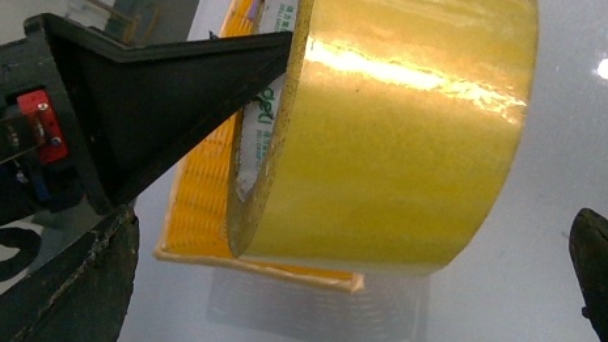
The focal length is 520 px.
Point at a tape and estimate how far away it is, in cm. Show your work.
Location: (371, 159)
Edge pixels: (292, 60), (526, 105)
Span in the image = √((526 − 292)² + (105 − 60)²) = 238 px
Physical span ≈ 4.3 cm
Distance from the camera = focal length × physical span ÷ span in the image = 520 × 4.3 ÷ 238 = 9.4 cm
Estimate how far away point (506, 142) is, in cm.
9.4
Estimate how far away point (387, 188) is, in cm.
9.6
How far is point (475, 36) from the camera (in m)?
0.095
